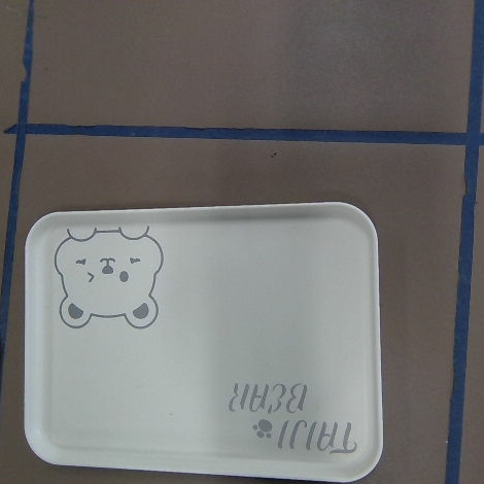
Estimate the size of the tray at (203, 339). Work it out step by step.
Actual size ≈ 31.2 cm
Opposite edges: (25, 342), (379, 342)
Size in the image = 379 - 25 = 354 px
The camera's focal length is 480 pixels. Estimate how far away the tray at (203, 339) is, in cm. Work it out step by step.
Distance = focal length × actual size / size in the image = 480 × 31.2 / 354 = 42.3 cm
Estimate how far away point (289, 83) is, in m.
0.41
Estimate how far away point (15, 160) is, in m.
0.45
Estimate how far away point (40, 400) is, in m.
0.43
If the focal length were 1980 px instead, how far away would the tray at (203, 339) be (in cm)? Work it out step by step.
Distance = focal length × actual size / size in the image = 1980 × 31.2 / 354 = 174.5 cm
